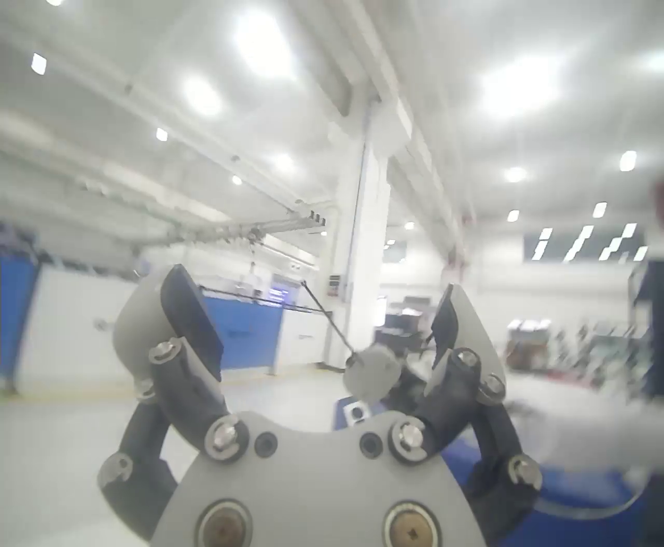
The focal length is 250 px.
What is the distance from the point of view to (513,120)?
13.399 ft

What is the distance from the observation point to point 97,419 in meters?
1.840

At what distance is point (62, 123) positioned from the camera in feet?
11.768

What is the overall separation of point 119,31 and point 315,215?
13.447ft

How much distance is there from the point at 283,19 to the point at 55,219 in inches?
196.70

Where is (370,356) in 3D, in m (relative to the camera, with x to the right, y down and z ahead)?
(0.046, 0.080, 0.238)

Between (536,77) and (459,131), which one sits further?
(459,131)

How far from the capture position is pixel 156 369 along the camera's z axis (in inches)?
2.70

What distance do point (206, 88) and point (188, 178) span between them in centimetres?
181.2

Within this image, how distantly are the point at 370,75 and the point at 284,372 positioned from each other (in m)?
5.310

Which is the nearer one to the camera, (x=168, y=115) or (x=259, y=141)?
(x=168, y=115)

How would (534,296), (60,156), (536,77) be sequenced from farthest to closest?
(534,296) → (60,156) → (536,77)

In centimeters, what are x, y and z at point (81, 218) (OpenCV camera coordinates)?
(-433.8, -100.0, 421.6)

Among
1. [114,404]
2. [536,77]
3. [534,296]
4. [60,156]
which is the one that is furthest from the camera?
[534,296]

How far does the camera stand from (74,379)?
2.213 m

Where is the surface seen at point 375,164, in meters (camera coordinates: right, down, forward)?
(1.121, -2.295, 5.167)

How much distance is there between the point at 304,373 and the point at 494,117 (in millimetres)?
5616

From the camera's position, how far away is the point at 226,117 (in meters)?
4.258

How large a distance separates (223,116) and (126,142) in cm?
175.4

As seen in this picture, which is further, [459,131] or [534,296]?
[534,296]

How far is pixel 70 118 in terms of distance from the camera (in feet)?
11.719

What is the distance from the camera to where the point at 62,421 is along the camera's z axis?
1.688 metres

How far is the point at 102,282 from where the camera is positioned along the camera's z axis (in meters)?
2.400
